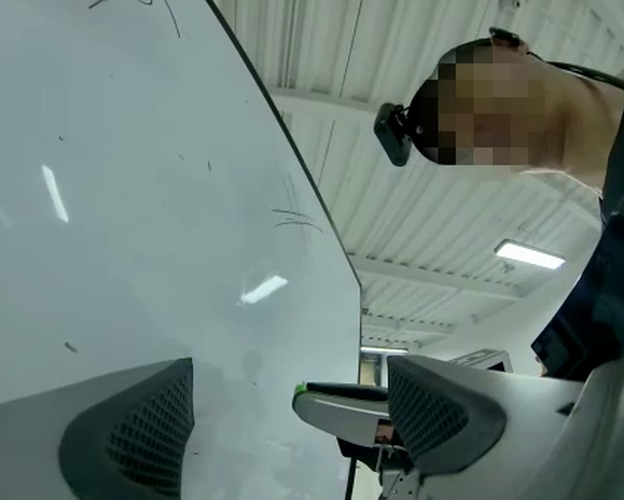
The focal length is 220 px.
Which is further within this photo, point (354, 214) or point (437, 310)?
point (437, 310)

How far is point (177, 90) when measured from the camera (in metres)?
0.186

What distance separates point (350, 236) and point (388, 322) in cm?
279.9

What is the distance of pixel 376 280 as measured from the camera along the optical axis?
331.1 centimetres

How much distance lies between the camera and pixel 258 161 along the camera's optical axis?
1.068 feet

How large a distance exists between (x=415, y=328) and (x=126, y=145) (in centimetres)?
528.6

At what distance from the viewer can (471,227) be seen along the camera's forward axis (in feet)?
7.494

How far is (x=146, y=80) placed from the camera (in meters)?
0.150

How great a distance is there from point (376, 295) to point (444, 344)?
265.5cm

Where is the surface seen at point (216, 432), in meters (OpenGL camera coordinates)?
(-0.091, -0.178, -0.168)

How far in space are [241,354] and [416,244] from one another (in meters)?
2.764

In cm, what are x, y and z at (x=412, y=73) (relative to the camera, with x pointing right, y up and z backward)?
(68.9, 118.9, -121.0)

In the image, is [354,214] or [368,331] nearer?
[354,214]

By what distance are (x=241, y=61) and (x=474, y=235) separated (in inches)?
114.98

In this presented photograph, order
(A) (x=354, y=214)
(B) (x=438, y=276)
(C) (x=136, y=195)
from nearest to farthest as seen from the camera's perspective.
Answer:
1. (C) (x=136, y=195)
2. (A) (x=354, y=214)
3. (B) (x=438, y=276)

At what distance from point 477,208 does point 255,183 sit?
2.556 m

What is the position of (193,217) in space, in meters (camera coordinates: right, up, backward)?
(-0.114, 0.032, -0.197)

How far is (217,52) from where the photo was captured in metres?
0.253

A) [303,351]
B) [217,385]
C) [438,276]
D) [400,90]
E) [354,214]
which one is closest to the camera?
[217,385]

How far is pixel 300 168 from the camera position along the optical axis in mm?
488

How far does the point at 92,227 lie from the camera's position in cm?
10.9

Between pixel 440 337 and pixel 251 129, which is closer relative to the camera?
pixel 251 129

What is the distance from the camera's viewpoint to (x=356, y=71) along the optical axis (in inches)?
49.37
